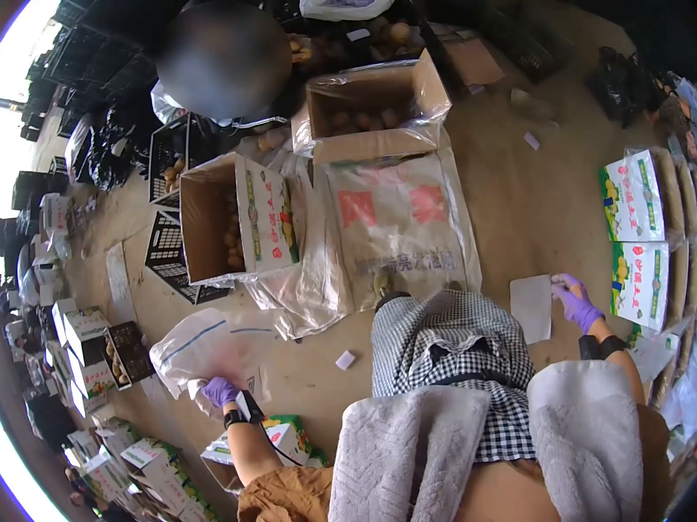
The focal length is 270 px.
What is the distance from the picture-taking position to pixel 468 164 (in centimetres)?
112.7

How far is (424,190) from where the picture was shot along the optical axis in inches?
44.70

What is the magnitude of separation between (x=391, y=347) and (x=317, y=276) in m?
0.755

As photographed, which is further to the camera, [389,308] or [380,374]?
[389,308]

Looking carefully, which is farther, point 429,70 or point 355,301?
point 355,301

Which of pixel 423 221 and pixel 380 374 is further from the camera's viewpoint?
pixel 423 221

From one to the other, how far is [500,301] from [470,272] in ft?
0.689

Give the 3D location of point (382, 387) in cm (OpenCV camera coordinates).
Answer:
(6.5, 24.0, 46.5)

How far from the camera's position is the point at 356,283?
123.2 centimetres

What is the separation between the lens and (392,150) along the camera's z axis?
2.603 feet

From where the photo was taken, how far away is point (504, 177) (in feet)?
3.494

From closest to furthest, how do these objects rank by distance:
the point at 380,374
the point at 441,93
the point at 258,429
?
1. the point at 258,429
2. the point at 380,374
3. the point at 441,93

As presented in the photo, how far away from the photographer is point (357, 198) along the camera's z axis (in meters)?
1.212

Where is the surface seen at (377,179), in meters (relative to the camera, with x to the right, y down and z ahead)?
(0.132, -0.368, 1.162)

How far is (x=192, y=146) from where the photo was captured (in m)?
1.083

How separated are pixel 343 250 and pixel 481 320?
76.9 centimetres

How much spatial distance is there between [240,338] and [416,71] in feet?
3.594

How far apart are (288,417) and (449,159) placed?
1.577m

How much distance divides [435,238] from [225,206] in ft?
3.224

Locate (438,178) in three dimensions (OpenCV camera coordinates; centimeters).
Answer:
(40.5, -37.1, 112.0)

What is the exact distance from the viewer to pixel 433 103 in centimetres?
77.7

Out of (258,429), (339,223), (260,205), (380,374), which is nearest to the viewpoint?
(258,429)

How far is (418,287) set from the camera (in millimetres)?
1172
